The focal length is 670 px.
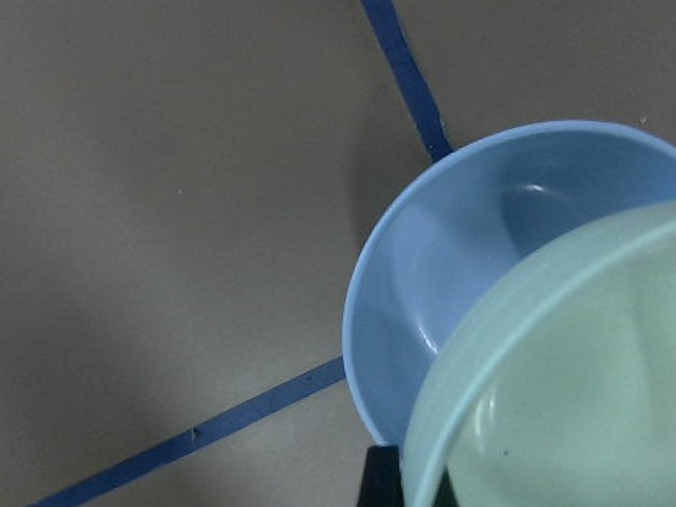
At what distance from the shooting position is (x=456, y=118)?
0.252m

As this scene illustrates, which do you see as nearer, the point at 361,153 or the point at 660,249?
the point at 660,249

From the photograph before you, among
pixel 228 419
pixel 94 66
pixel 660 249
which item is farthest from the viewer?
pixel 228 419

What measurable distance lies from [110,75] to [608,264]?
18.3 centimetres

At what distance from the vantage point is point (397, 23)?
0.242m

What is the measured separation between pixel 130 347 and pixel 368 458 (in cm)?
15.0

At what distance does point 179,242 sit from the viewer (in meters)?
0.261

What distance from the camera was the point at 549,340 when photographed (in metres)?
0.175

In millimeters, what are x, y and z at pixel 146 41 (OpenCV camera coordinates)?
(-69, -76, 240)

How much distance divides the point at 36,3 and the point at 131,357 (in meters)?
0.137

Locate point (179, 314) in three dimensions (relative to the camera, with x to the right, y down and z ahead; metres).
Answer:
(-0.063, 0.024, 0.269)

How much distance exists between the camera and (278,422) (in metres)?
0.284

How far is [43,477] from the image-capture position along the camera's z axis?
0.286 m

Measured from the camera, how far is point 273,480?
291mm

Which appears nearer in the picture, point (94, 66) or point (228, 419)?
point (94, 66)

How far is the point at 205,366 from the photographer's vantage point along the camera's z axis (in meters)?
0.275

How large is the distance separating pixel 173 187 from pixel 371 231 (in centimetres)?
7.7

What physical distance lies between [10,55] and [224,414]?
0.523 feet

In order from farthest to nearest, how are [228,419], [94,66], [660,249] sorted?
[228,419], [94,66], [660,249]

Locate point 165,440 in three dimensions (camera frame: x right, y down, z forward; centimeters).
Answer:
(-7.3, 7.8, 28.4)

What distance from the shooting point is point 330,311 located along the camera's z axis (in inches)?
10.68

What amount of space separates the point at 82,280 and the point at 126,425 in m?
0.065

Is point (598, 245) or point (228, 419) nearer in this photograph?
point (598, 245)
